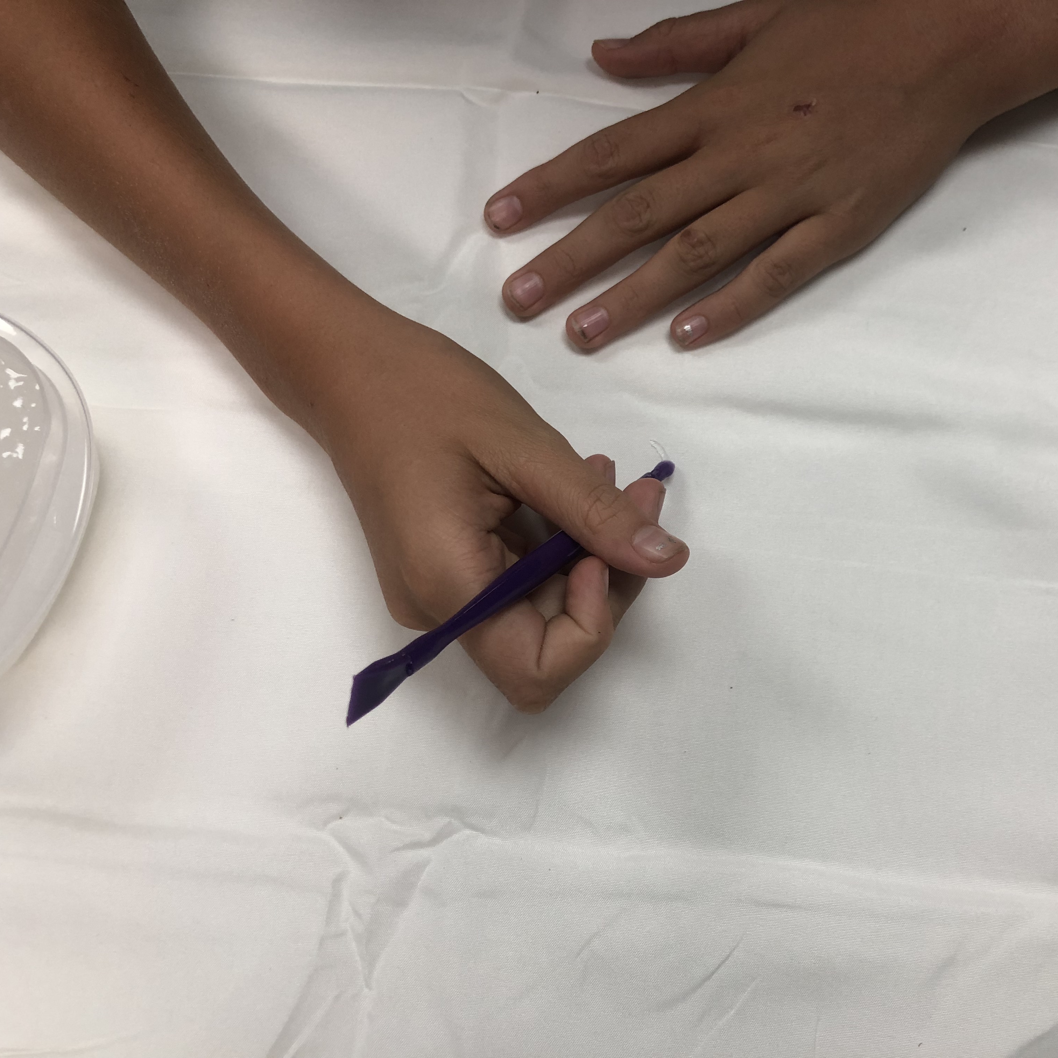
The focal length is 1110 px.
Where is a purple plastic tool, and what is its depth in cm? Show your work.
Position in the image: (471, 615)
Edges: (347, 709), (674, 466)
Span in the image = sqrt((674 - 347)**2 + (709 - 466)**2) = 407 px
Physical span ~ 13.5 cm
Depth = focal length * physical span / span in the image = 1110 * 13.5 / 407 = 36.8 cm
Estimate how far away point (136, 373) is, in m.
0.466
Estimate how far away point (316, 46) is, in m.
0.509
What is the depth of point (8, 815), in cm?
41.2
